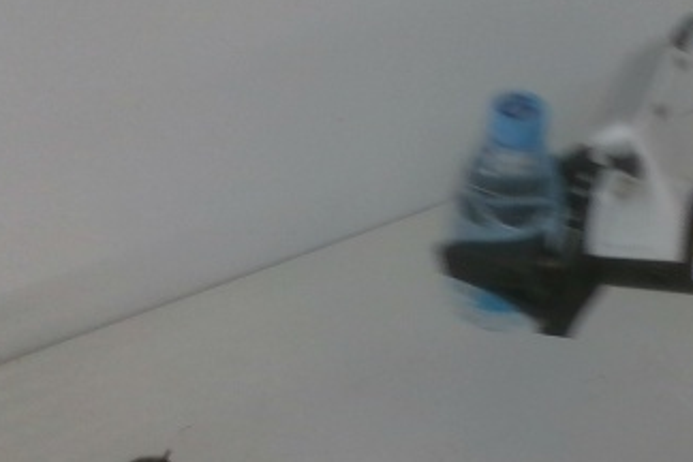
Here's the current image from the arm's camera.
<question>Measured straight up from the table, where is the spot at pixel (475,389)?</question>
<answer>~0mm</answer>
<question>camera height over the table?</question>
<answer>~513mm</answer>
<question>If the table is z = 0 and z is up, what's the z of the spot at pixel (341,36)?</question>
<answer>~177mm</answer>
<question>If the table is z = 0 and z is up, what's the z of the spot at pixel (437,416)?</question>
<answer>~0mm</answer>
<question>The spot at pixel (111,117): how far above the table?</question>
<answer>~171mm</answer>
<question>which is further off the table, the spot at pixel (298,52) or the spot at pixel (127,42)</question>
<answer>the spot at pixel (127,42)</answer>
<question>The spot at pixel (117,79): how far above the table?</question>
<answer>~195mm</answer>
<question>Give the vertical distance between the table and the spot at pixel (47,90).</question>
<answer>~201mm</answer>
